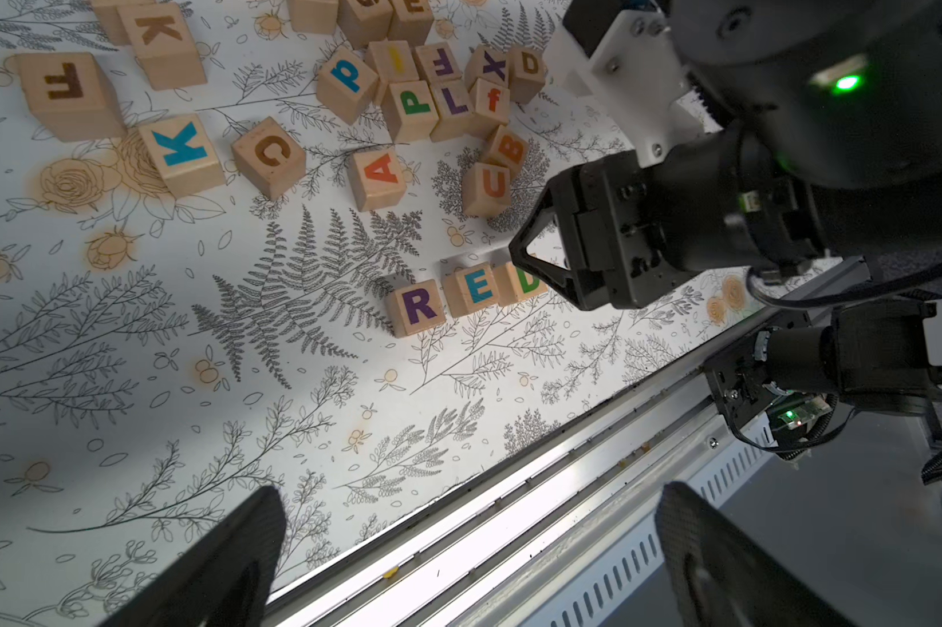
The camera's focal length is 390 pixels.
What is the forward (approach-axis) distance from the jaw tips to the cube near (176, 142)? Roughly 15.9 centimeters.
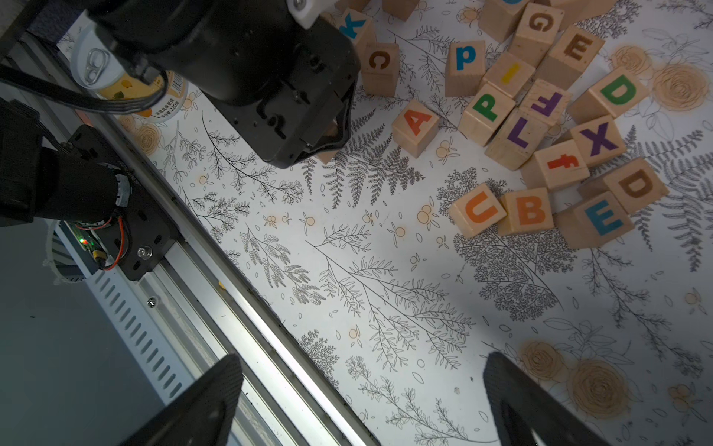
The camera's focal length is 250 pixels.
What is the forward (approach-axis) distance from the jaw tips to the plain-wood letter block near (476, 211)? Roughly 11.6 centimeters.
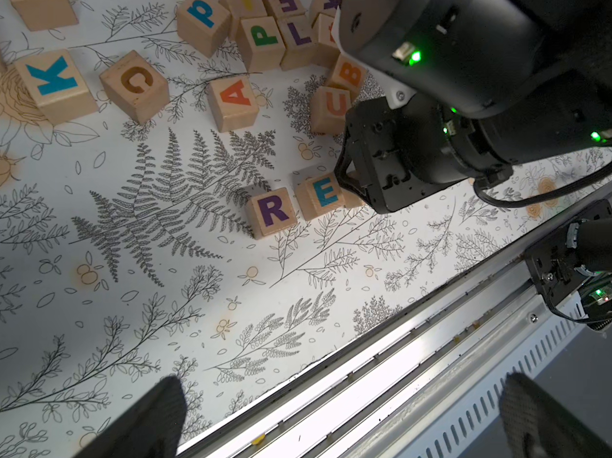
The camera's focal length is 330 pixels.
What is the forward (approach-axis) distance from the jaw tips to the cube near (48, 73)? Roughly 15.4 centimeters.
